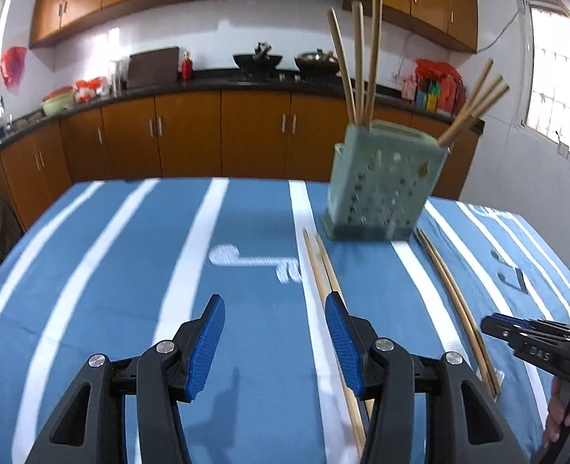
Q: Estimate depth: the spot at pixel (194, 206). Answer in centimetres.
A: 33.6 cm or so.
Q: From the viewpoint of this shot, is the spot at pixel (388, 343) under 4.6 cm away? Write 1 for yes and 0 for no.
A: 0
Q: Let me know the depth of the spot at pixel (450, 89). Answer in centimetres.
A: Its depth is about 134.8 cm.
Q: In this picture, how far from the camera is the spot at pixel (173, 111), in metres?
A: Roughly 1.143 m.
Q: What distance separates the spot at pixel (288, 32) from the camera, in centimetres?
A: That's 137.4 cm.
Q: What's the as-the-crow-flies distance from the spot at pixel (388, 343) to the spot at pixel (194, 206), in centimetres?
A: About 31.9 cm.
